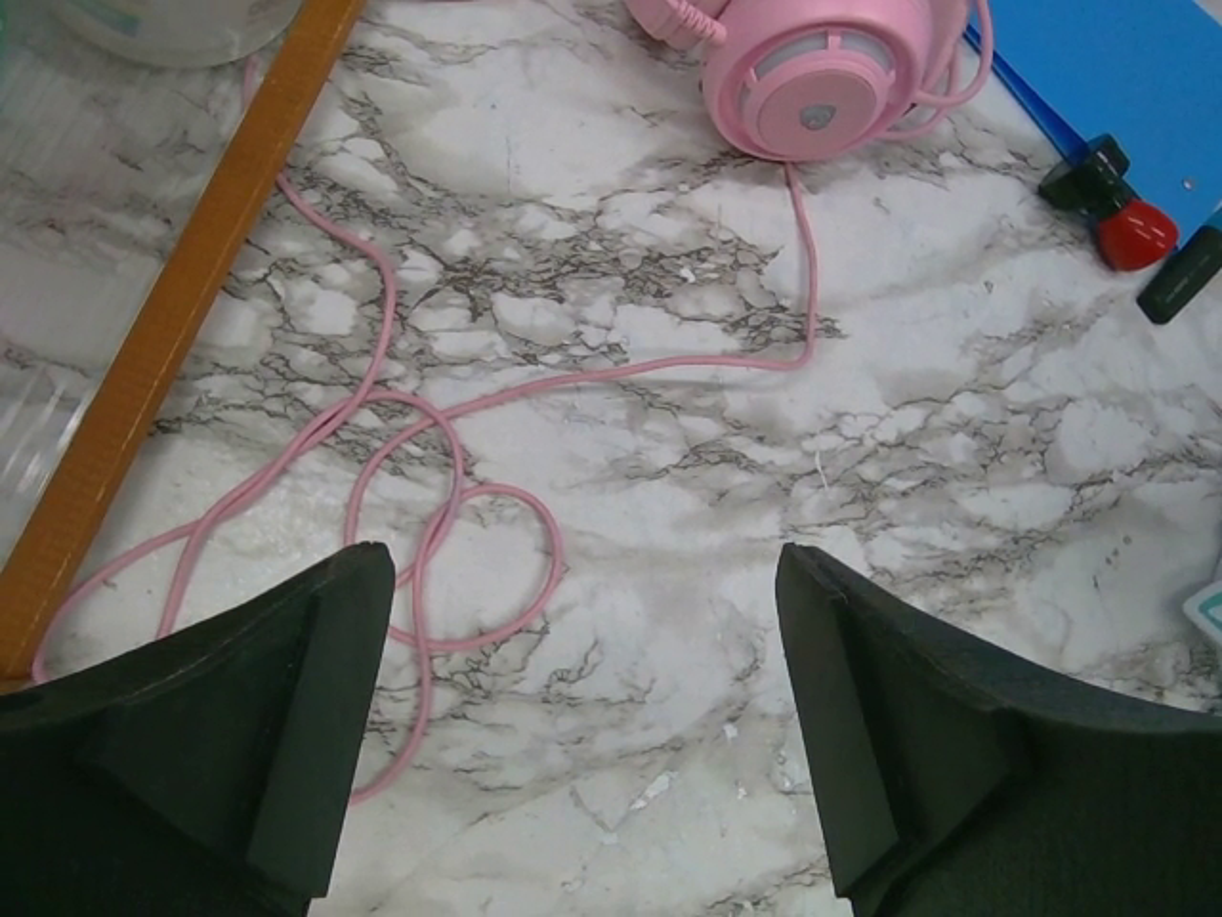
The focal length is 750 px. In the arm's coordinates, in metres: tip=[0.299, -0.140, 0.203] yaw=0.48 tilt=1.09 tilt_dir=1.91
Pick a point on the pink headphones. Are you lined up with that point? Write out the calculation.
Pink headphones: at (808, 77)
Spot straight below the gripper: (482, 592)
Gap right in the image ≈ 0.122 m
Gap up in the image ≈ 0.219 m
Image right, in the arm's axes = (cos(yaw), sin(yaw)) = (cos(0.48), sin(0.48)) = (0.887, 0.462)
Image up, in the arm's axes = (-sin(yaw), cos(yaw)) = (-0.462, 0.887)
Move = gap right × image right + gap up × image up = 0.122 × (0.887, 0.462) + 0.219 × (-0.462, 0.887) = (0.007, 0.251) m
New position = tip + move = (0.299, -0.140) + (0.007, 0.251) = (0.306, 0.111) m
Length of the move = √(0.007² + 0.251²) = 0.251 m
Lined up (within 0.02 m)? 0.251 ≥ 0.02, so no
